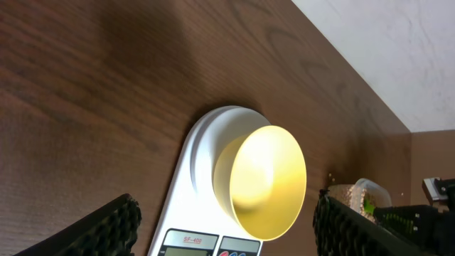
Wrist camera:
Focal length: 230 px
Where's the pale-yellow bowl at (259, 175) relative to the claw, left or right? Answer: right
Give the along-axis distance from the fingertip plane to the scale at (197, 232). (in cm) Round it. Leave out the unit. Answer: 11
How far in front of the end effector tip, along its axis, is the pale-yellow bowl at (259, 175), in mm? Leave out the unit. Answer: 169
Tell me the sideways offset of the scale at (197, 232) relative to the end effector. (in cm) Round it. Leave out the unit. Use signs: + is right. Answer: -3
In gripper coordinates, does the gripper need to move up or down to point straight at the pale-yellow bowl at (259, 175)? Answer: down
